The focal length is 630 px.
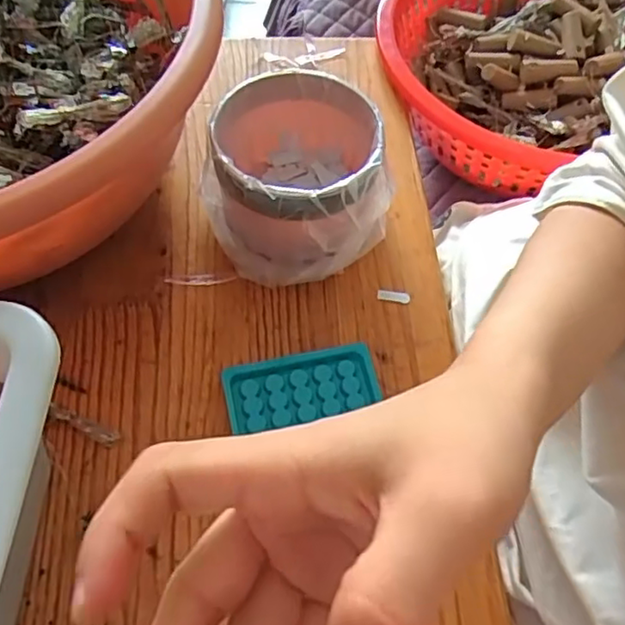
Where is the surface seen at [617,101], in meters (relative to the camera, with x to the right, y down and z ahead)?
(0.156, -0.108, 0.308)

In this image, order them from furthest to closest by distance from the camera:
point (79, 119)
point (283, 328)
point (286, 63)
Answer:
point (286, 63) > point (283, 328) > point (79, 119)

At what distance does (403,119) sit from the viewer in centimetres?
53.2

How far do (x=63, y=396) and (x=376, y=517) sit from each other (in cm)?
28.7

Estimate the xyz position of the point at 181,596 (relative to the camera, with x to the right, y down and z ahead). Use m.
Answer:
(-0.034, 0.073, 0.173)

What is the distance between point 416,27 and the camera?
0.663 meters

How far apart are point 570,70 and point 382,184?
0.952 feet

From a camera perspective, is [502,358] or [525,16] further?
[525,16]

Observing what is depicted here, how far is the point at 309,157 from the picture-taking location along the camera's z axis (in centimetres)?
48.2

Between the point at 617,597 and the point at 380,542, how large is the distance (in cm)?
22.5

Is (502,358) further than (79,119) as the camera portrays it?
No

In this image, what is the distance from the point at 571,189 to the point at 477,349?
159 mm

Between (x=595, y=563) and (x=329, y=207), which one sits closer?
(x=595, y=563)

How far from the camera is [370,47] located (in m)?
0.577

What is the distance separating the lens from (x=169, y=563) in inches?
14.09

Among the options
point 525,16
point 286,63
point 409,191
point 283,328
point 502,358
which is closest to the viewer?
point 502,358

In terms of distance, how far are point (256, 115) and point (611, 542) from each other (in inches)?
13.64

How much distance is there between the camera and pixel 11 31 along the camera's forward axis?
15.22 inches

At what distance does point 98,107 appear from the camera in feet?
1.185

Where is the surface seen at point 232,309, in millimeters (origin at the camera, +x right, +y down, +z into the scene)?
(-54, -4, 432)

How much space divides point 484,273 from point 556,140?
0.705 feet

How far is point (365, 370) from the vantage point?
1.350 feet

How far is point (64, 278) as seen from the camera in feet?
1.442
